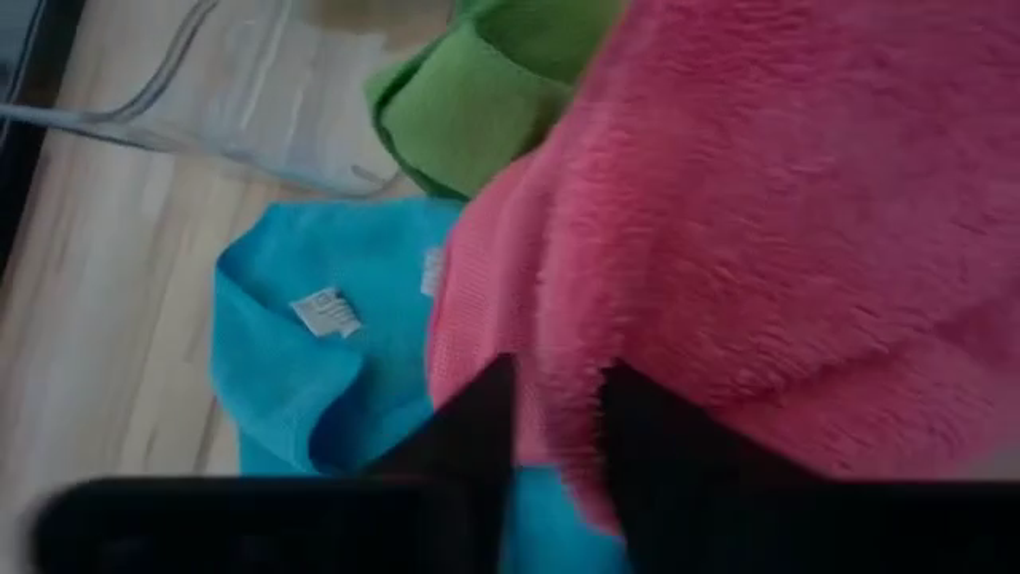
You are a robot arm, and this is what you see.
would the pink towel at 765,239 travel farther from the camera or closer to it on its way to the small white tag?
Farther
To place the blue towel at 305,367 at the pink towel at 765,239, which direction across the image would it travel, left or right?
Right
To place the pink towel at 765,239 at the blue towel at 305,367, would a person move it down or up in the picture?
Down
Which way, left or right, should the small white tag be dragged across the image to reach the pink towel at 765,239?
Right
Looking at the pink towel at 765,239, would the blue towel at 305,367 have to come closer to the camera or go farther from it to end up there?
Closer
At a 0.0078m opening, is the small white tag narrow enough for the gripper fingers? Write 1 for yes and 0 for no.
0
